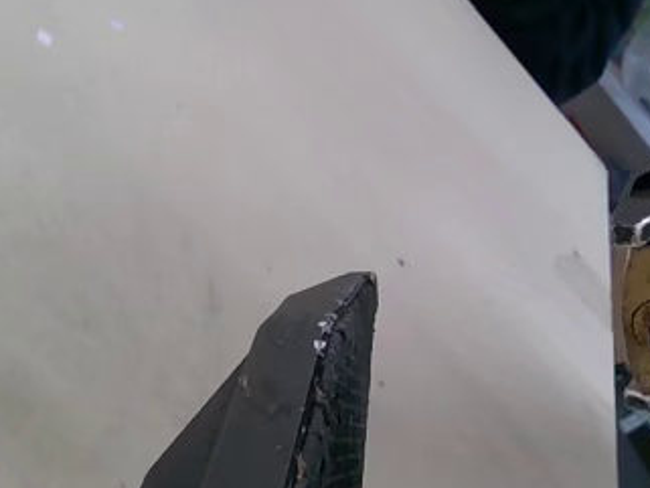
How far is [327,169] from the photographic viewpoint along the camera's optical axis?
0.33m

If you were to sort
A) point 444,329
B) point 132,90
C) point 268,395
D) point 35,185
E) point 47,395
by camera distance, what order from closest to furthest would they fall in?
point 268,395 < point 47,395 < point 35,185 < point 132,90 < point 444,329

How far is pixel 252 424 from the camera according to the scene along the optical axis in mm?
71

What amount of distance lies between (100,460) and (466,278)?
8.52 inches

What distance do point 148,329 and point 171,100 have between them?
0.10 m

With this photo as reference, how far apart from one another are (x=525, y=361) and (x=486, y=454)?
8.0 centimetres

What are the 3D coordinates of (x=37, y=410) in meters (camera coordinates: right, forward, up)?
(-0.058, 0.175, -0.034)

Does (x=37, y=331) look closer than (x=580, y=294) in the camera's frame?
Yes

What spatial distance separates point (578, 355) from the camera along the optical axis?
406 mm

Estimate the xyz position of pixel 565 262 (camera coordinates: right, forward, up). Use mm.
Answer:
(149, 480, -11)

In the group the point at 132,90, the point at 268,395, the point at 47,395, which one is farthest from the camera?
the point at 132,90

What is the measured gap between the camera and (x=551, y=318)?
408 millimetres

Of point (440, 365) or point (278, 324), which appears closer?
point (278, 324)

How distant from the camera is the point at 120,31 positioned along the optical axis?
280mm

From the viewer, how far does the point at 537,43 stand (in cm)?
80.0

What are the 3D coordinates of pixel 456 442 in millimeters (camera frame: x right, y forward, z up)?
(46, 275, -69)

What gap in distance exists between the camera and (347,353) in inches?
3.37

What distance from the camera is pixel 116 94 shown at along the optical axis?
0.845 ft

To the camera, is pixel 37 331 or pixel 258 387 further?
pixel 37 331

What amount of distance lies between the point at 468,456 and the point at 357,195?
117 millimetres

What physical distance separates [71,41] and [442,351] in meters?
0.17

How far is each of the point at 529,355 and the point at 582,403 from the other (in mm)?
40

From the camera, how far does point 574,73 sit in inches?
33.39
